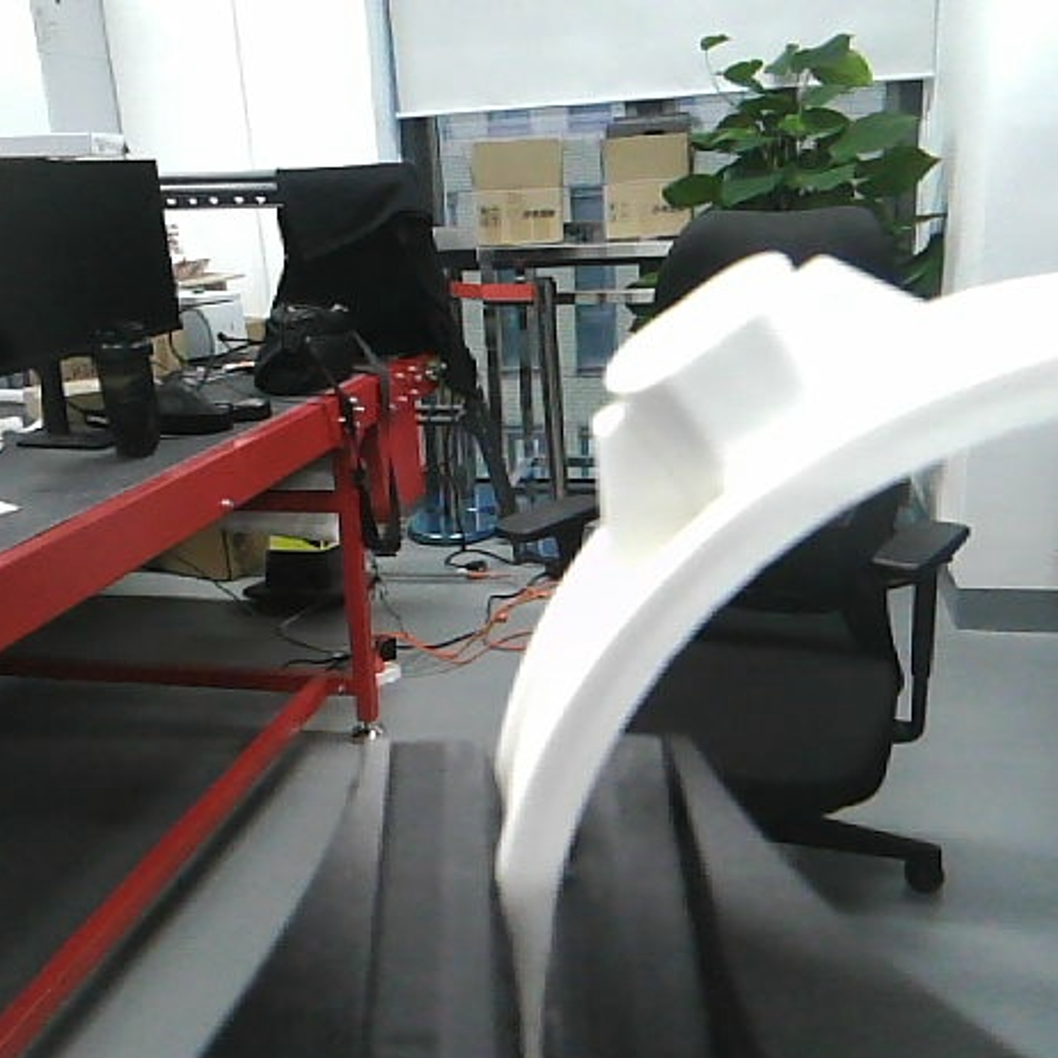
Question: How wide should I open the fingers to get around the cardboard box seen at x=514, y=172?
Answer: 0.9 feet

